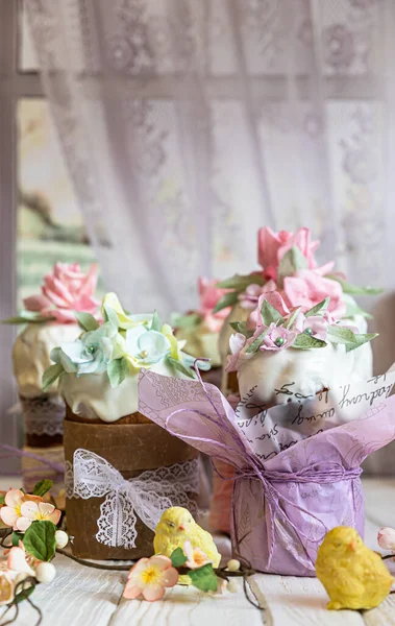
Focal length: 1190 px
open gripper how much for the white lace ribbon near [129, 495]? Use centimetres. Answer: About 4.4 centimetres
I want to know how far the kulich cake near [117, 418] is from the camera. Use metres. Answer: About 0.752 metres
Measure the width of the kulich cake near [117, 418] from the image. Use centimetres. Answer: About 8.5 centimetres
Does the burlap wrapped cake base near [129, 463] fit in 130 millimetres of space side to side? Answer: Yes
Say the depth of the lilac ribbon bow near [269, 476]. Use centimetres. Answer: About 70.9 centimetres
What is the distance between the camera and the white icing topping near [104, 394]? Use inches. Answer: About 29.4 inches
